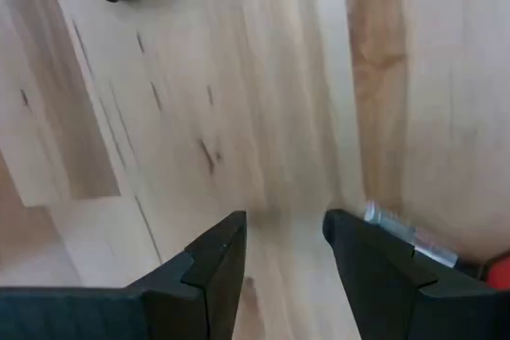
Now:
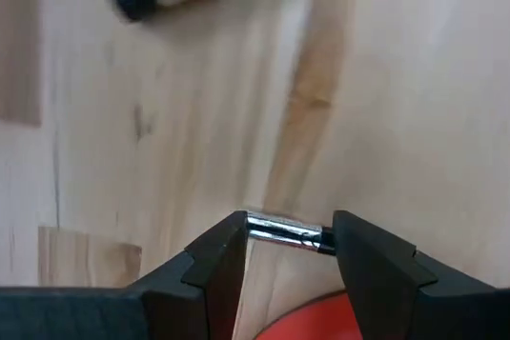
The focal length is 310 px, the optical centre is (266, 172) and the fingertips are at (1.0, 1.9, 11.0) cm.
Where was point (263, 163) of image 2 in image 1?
[349, 147]
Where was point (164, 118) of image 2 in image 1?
[229, 138]
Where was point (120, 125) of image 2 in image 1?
[190, 162]
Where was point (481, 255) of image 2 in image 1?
out of view
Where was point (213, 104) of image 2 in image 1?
[272, 102]
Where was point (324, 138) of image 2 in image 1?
[411, 94]
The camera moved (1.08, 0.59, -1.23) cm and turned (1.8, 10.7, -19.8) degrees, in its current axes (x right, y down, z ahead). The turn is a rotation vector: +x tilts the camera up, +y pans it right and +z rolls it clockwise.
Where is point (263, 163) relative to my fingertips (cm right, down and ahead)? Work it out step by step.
Same point in image 1: (349, 147)
Lens distortion: small
Corrected for the turn = (349, 147) rotated by (-1.8, -10.7, 19.8) degrees = (292, 176)
Parallax in x = 292 − 263 = 29 px
Pixels from centre = 292 − 266 = 26 px
Depth = (focal length × move right − pixels from centre × move ahead) ÷ parallax = (310 × 1.08 − 26 × (-1.23)) ÷ 29 = (334.8 − (-31.98)) ÷ 29 = 366.78 ÷ 29 = 12.6 cm
Right of the camera = (x − centre x) × depth ÷ focal length = (263 − 266) × 12.6 ÷ 310 = -0.1 cm
Down from the camera = (y − centre y) × depth ÷ focal length = (163 − 172) × 12.6 ÷ 310 = -0.4 cm
Offset = (right, down, depth) − fingertips = (-0.1, -0.4, 12.6) − (1.0, 1.9, 11.0) = (-1.1, -2.3, 1.6) cm
Between the fingers? no
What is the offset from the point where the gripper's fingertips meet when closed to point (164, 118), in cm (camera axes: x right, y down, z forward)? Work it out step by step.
Same point in image 1: (229, 138)
Lens distortion: small
Corrected for the turn = (229, 138) rotated by (-1.8, -10.7, 19.8) degrees = (182, 126)
Parallax in x = 182 − 164 = 18 px
Pixels from centre = 182 − 266 = -84 px
Depth = (focal length × move right − pixels from centre × move ahead) ÷ parallax = (310 × 1.08 − (-84) × (-1.23)) ÷ 18 = (334.8 − 103.32) ÷ 18 = 231.48 ÷ 18 = 12.9 cm
Right of the camera = (x − centre x) × depth ÷ focal length = (164 − 266) × 12.9 ÷ 310 = -4.2 cm
Down from the camera = (y − centre y) × depth ÷ focal length = (118 − 172) × 12.9 ÷ 310 = -2.2 cm
Offset = (right, down, depth) − fingertips = (-4.2, -2.2, 12.9) − (1.0, 1.9, 11.0) = (-5.2, -4.1, 1.9) cm
Between the fingers? no
